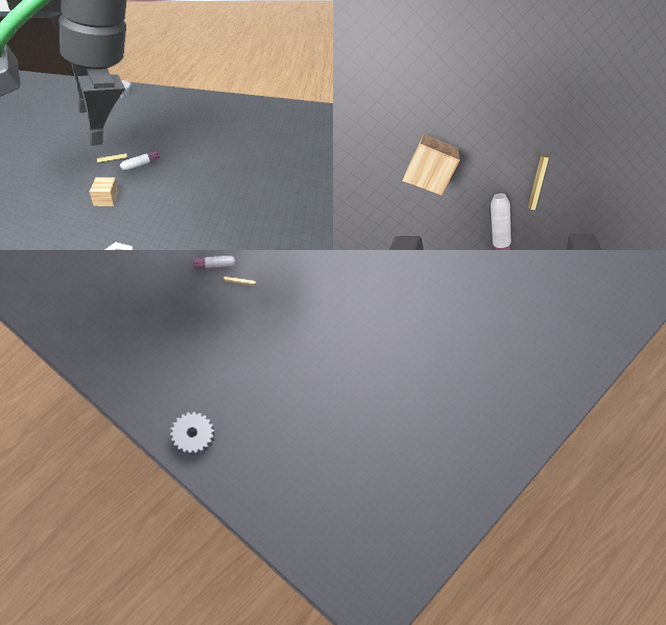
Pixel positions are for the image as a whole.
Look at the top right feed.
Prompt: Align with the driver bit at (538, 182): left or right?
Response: Right

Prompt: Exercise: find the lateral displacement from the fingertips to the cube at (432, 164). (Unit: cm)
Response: Left: 3.8 centimetres

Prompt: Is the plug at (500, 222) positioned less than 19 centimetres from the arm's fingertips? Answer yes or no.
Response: Yes

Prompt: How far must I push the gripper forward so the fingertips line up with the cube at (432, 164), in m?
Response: 0.063 metres

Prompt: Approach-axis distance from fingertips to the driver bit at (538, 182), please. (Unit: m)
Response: 0.090 metres

